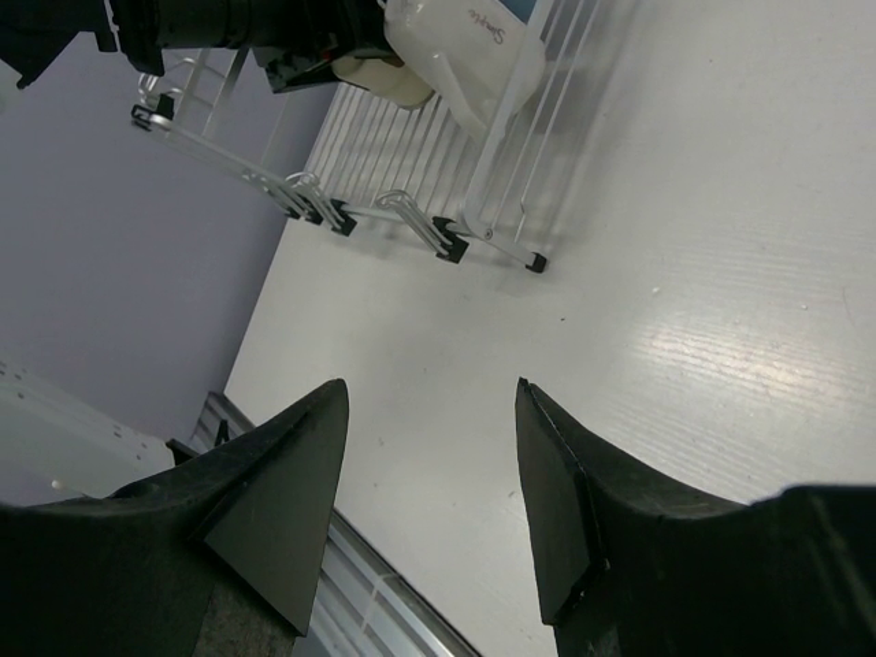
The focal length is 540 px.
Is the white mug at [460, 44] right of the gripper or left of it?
Right, I think.
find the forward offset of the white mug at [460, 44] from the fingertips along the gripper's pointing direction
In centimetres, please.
Estimated 31.5cm.
